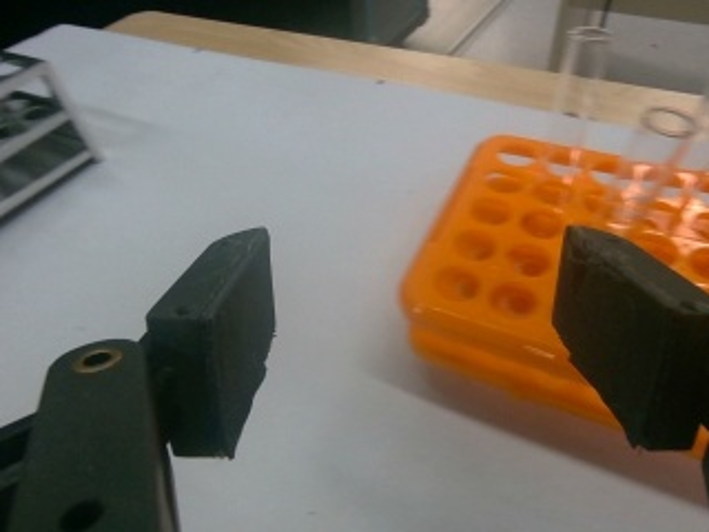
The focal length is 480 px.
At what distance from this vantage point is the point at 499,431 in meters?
0.193

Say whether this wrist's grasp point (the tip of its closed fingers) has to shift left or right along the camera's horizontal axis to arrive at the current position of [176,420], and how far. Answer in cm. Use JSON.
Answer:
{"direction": "left", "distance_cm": 4.2}

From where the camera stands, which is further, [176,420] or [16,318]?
[16,318]

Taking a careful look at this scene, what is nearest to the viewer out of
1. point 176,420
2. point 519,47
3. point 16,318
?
point 176,420

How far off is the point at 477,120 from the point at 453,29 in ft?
6.355

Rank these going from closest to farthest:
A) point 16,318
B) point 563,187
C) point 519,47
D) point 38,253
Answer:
point 563,187, point 16,318, point 38,253, point 519,47

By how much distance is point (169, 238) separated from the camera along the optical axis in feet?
0.967

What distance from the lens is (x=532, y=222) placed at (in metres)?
0.208

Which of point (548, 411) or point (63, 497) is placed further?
point (548, 411)

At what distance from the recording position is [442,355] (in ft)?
0.651

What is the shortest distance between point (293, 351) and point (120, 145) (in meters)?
0.241

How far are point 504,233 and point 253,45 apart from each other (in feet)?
1.384

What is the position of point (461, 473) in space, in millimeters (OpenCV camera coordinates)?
(42, 80, 184)

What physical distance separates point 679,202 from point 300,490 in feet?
0.655

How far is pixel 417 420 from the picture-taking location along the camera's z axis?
0.657ft

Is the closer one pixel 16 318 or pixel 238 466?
pixel 238 466

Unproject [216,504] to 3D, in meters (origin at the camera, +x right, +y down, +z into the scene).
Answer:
(-0.053, 0.092, 0.187)

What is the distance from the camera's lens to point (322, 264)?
0.266 metres

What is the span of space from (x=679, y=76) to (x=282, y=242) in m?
1.895

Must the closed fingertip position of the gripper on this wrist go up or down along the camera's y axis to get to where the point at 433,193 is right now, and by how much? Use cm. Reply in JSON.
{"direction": "up", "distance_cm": 5.1}

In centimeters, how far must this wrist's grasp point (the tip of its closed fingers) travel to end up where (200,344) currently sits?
5.6

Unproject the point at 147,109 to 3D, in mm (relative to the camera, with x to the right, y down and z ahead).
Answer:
(-169, -128, 403)

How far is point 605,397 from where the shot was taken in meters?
0.083

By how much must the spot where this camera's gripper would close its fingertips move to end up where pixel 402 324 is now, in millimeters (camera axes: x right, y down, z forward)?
(8, 22, 122)

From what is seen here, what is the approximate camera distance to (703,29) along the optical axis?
182.6 centimetres

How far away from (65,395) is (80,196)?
31.3 centimetres

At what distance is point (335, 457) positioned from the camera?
19.4 centimetres
